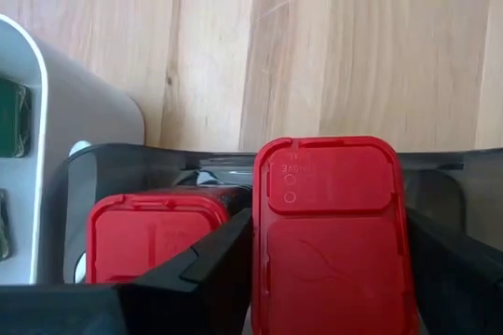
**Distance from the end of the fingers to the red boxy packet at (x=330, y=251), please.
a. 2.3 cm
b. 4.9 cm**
a.

